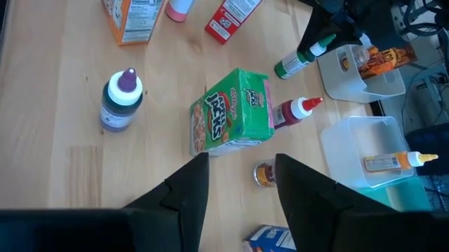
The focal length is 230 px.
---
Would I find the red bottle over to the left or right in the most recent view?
Right.
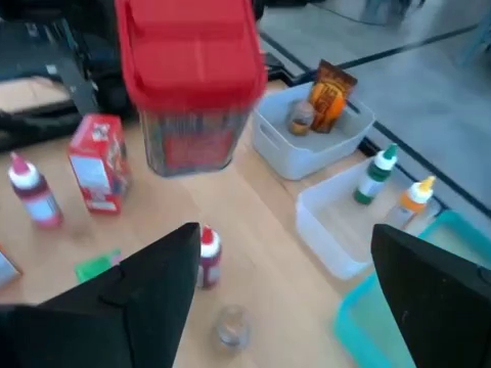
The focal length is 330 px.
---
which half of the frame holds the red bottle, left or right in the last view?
Left.
